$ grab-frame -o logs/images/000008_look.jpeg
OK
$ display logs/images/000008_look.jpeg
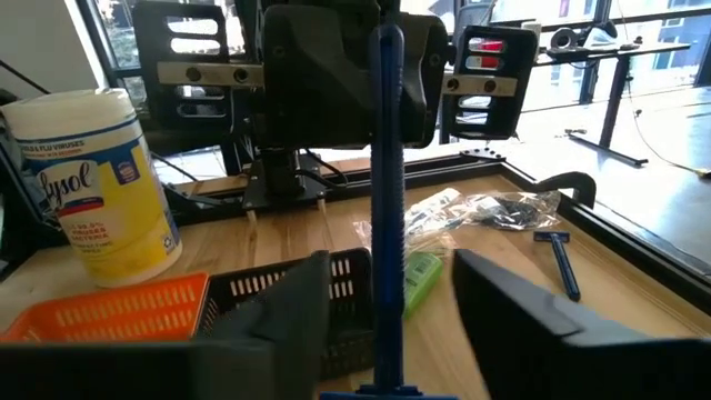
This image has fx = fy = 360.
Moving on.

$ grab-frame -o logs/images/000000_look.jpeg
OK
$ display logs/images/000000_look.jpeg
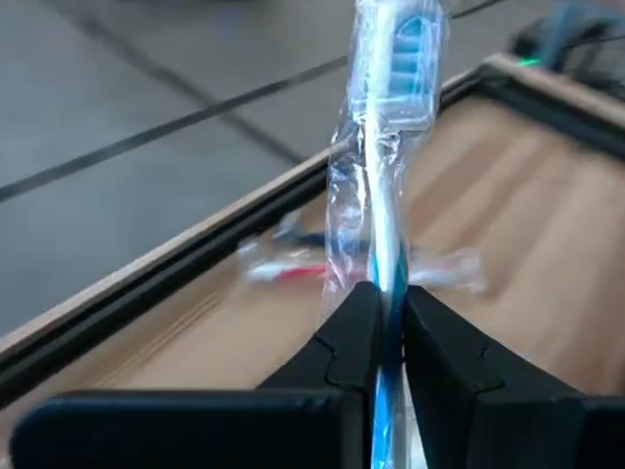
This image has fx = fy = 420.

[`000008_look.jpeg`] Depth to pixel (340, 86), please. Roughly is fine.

Roughly 11 cm

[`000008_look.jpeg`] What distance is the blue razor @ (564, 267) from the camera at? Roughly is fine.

Roughly 37 cm

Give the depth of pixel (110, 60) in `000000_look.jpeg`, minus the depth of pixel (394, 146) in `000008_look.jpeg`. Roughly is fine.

224 cm

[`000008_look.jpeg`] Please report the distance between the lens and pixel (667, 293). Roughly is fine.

Roughly 34 cm

